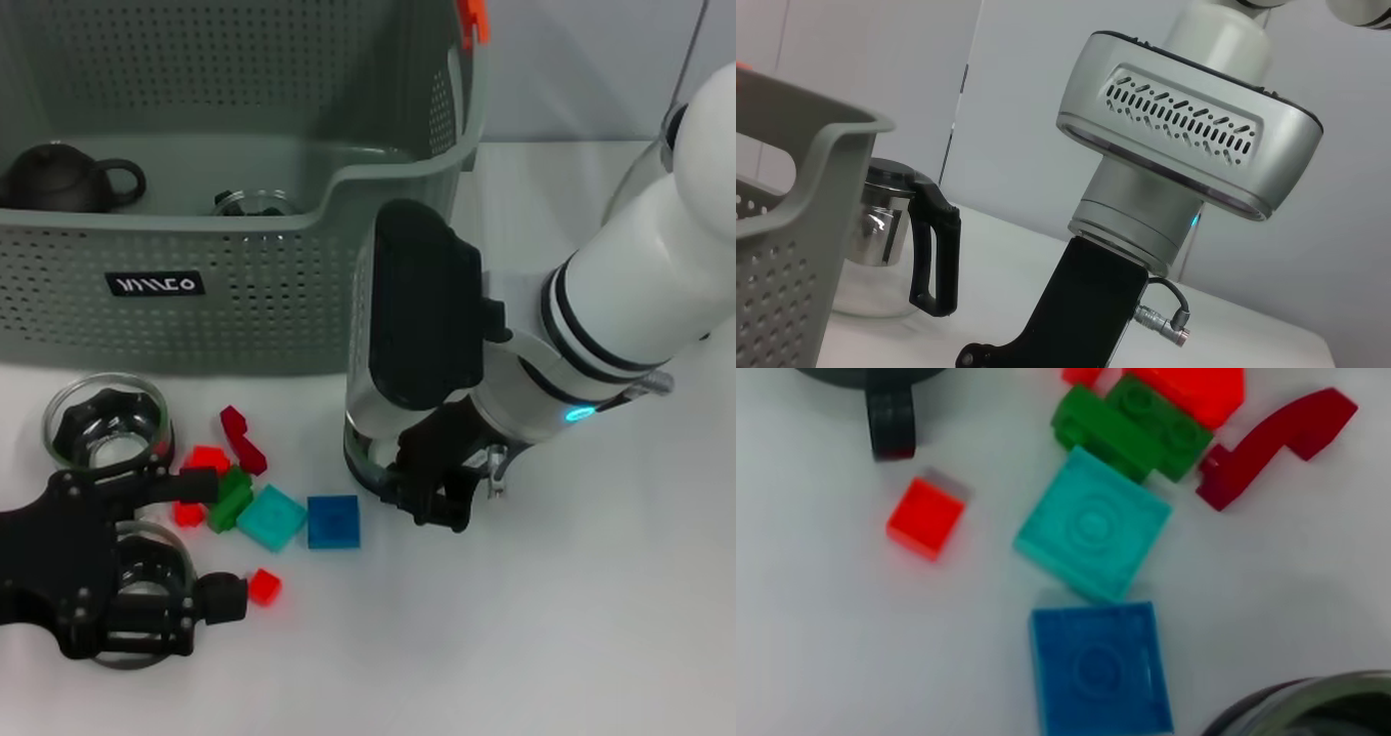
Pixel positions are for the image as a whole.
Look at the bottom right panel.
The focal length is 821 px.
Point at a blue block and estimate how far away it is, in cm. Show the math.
Pixel: (1100, 670)
Edges: (1036, 678), (1162, 667)
Size in the image = √((1162 − 1036)² + (678 − 667)²) = 126 px
Actual size ≈ 3.2 cm
Depth = focal length × actual size / size in the image = 821 × 3.2 / 126 = 20.9 cm
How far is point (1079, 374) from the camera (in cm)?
23.7
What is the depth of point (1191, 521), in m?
0.232
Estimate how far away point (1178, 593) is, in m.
0.224
